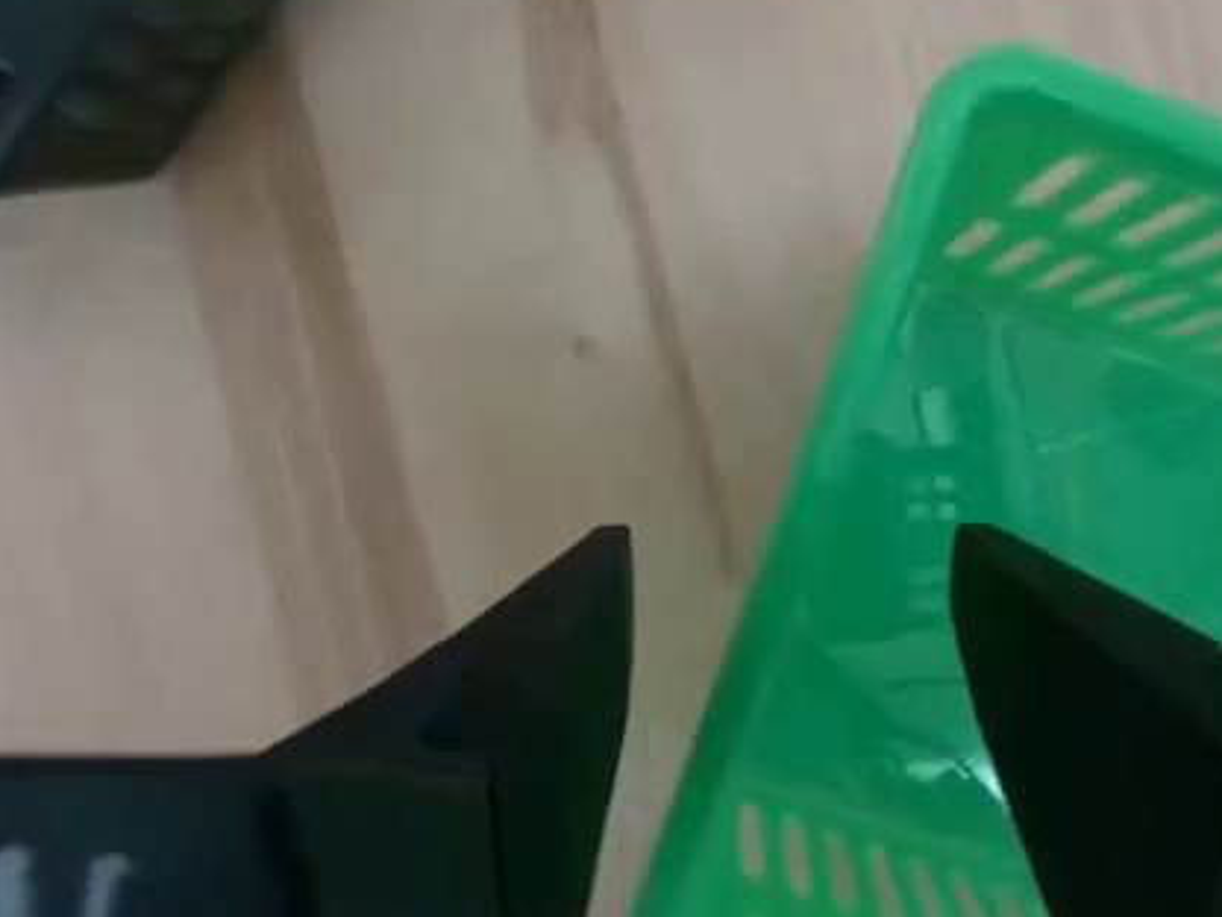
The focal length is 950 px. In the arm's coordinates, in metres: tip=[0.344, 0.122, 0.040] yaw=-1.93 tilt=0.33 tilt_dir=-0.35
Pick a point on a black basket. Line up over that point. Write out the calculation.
Black basket: pixel (13, 10)
Where the gripper would land: (769, 508)
Gap right in the image ≈ -0.115 m
Gap up in the image ≈ 0.075 m
Image right, in the arm's axes = (cos(yaw), sin(yaw)) = (cos(-1.93), sin(-1.93)) = (-0.352, -0.936)
Image up, in the arm's axes = (-sin(yaw), cos(yaw)) = (0.936, -0.352)
Move = gap right × image right + gap up × image up = -0.115 × (-0.352, -0.936) + 0.075 × (0.936, -0.352) = (0.111, 0.081) m
Target = tip + move = (0.344, 0.122) + (0.111, 0.081) = (0.455, 0.203) m
Distance to move = √(0.111² + 0.081²) = 0.137 m
Lined up to begin with (within 0.02 m)? 0.137 ≥ 0.02, so no
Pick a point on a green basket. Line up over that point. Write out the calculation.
Green basket: pixel (1208, 365)
Where the gripper would land: (769, 508)
Gap right in the image ≈ 0.069 m
Gap up in the image ≈ 0.023 m
Image right, in the arm's axes = (cos(yaw), sin(yaw)) = (cos(-1.93), sin(-1.93)) = (-0.352, -0.936)
Image up, in the arm's axes = (-sin(yaw), cos(yaw)) = (0.936, -0.352)
Move = gap right × image right + gap up × image up = 0.069 × (-0.352, -0.936) + 0.023 × (0.936, -0.352) = (-0.003, -0.073) m
Target = tip + move = (0.344, 0.122) + (-0.003, -0.073) = (0.341, 0.049) m
Distance to move = √((-0.003)² + (-0.073)²) = 0.073 m
Lined up to begin with (within 0.02 m)? 0.073 ≥ 0.02, so no
